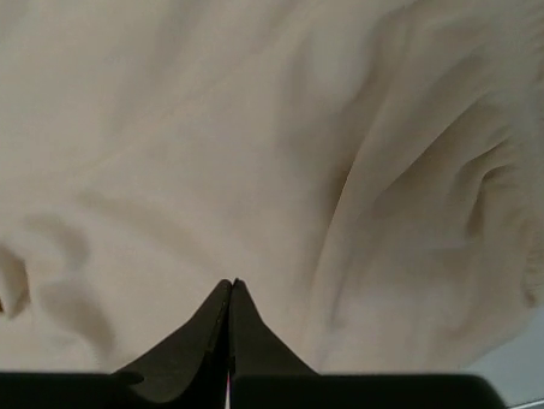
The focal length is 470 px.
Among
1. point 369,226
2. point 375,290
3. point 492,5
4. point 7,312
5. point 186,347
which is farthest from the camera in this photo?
point 7,312

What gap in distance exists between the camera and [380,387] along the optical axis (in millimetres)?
33

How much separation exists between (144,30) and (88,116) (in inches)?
1.77

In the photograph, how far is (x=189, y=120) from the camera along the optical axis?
7.37 inches

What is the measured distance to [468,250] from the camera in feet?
0.675

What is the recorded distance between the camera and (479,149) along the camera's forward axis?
0.589 feet

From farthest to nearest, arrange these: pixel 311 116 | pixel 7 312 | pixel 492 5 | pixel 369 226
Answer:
pixel 7 312, pixel 369 226, pixel 311 116, pixel 492 5

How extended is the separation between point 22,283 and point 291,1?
0.208 m

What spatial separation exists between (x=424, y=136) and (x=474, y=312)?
0.099 meters

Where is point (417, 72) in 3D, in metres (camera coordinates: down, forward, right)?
(-0.045, 0.167, 0.050)

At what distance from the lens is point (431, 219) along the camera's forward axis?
7.86 inches

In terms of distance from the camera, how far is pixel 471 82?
0.166 m

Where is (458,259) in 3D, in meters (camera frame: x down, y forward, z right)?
(0.024, 0.209, 0.082)

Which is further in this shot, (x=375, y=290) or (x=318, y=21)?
(x=375, y=290)

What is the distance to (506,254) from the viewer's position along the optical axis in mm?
205

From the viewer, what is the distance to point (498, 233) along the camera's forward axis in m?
0.199

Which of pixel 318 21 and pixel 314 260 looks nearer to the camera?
pixel 318 21

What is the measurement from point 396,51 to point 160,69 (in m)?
0.084

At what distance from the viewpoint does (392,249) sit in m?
0.211

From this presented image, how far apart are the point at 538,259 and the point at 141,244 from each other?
18.1 centimetres

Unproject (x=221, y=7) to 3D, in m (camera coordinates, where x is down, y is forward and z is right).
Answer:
(-0.066, 0.162, -0.017)

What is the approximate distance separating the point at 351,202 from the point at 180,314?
118mm

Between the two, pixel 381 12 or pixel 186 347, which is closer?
pixel 186 347
